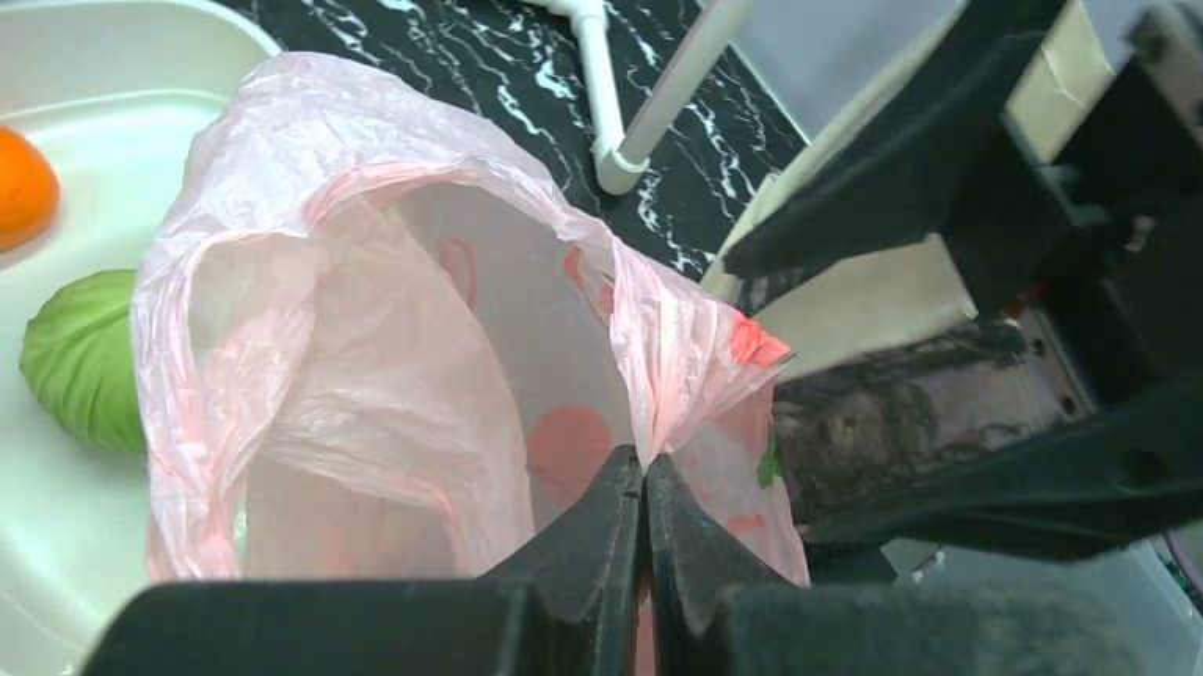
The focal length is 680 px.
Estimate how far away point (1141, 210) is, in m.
0.170
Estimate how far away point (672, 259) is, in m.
0.613
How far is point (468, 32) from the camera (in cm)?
58.7
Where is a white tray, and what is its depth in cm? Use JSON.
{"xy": [94, 47], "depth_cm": 39.6}
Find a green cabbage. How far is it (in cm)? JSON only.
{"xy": [79, 353], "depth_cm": 32.2}
